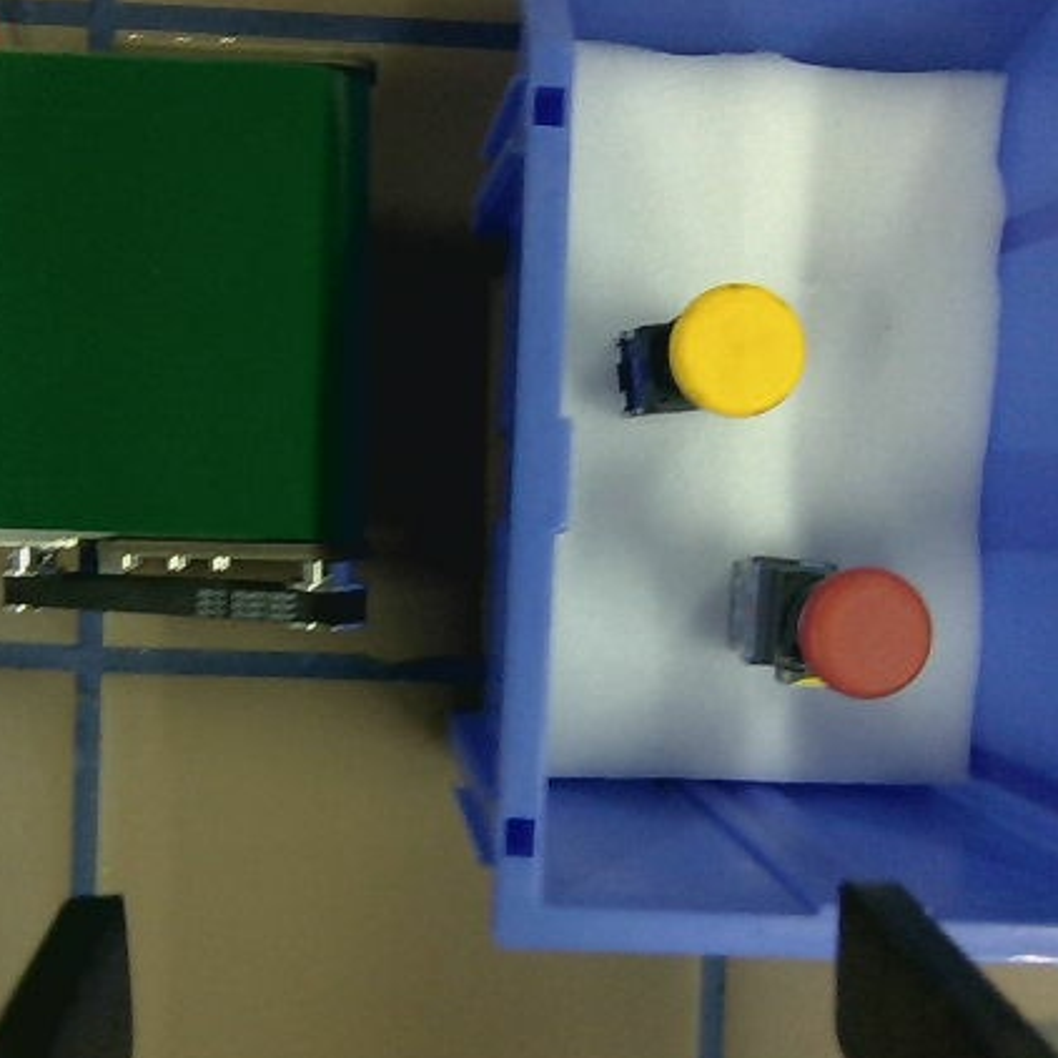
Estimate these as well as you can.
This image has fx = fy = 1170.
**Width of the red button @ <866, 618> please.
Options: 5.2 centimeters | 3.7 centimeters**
3.7 centimeters

